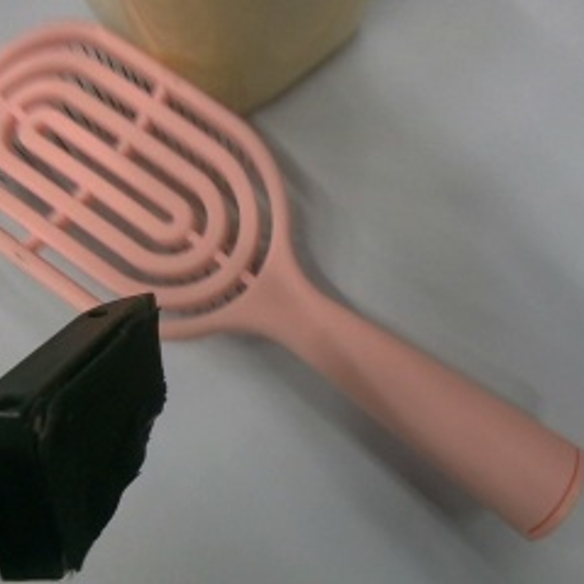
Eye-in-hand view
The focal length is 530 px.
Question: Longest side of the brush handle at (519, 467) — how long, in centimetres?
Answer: About 10.2 centimetres.

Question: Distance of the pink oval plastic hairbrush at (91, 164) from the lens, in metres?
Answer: 0.160 metres.

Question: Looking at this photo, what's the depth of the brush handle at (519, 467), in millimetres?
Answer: Looks like 144 millimetres.

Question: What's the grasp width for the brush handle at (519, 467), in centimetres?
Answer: roughly 2.4 centimetres

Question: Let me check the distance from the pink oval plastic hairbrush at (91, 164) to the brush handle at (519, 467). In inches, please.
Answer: Approximately 6.0 inches.

